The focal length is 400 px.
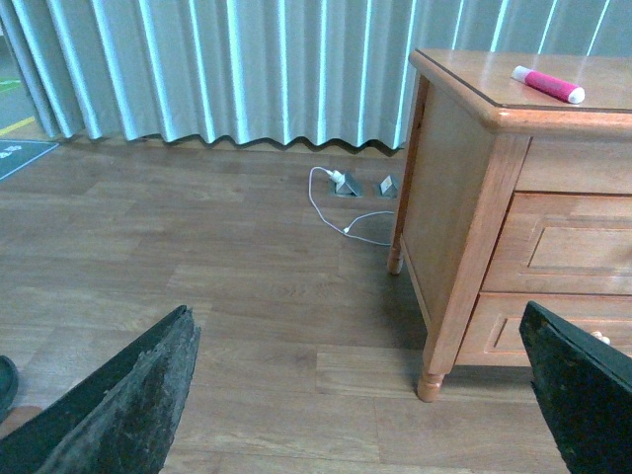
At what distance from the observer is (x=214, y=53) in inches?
60.19

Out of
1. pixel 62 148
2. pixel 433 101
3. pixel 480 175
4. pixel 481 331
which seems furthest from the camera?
pixel 62 148

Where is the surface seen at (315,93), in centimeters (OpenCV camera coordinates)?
(-0.1, -60.8, 160.0)

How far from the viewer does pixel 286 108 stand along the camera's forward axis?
162.8cm

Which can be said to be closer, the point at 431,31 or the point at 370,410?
the point at 370,410

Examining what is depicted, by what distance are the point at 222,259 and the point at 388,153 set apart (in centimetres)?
99.8

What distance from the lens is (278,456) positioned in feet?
2.022

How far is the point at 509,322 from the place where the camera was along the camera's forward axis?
57.3 centimetres

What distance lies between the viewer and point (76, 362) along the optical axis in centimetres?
76.2

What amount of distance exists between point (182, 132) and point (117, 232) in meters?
0.728

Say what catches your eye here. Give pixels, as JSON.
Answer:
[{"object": "white cord", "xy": [347, 230]}]

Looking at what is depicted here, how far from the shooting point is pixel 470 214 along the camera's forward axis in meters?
0.478

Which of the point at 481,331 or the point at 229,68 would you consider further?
the point at 229,68

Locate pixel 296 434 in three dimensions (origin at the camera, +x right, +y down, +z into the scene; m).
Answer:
(-0.031, 0.317, 0.650)

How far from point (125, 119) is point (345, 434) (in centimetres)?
157.0

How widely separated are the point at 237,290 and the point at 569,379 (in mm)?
909

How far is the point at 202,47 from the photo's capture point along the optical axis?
1.513m

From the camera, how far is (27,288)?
94.1cm
